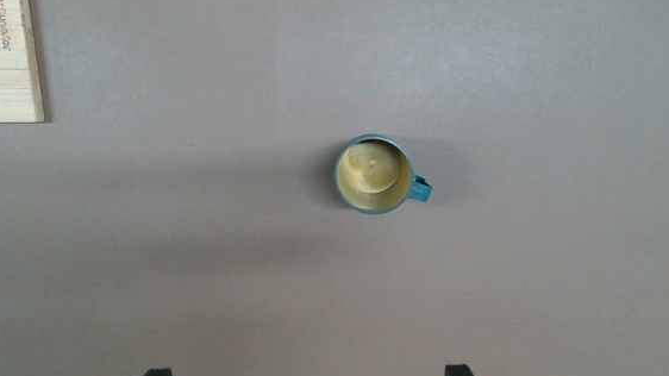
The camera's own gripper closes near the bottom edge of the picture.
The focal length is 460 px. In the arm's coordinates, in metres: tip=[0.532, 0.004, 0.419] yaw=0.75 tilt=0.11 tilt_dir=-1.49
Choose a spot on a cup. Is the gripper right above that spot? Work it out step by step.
Cup: at (374, 173)
Going straight down, the gripper lands at: (353, 185)
Error right in the picture ~ 0.026 m
Error up in the picture ~ 0.014 m
Picture right, in the arm's axes = (cos(yaw), sin(yaw)) = (cos(0.75), sin(0.75)) = (0.732, 0.682)
Picture up, in the arm's axes = (-sin(yaw), cos(yaw)) = (-0.682, 0.732)
Move = error right * picture right + error up * picture up = 0.026 * (0.732, 0.682) + 0.014 * (-0.682, 0.732) = (0.009, 0.028) m
Goal = tip + move = (0.532, 0.004) + (0.009, 0.028) = (0.541, 0.032) m
Distance to move = sqrt(0.009**2 + 0.028**2) = 0.029 m
Lined up (within 0.02 m)? 0.029 >= 0.02, so no
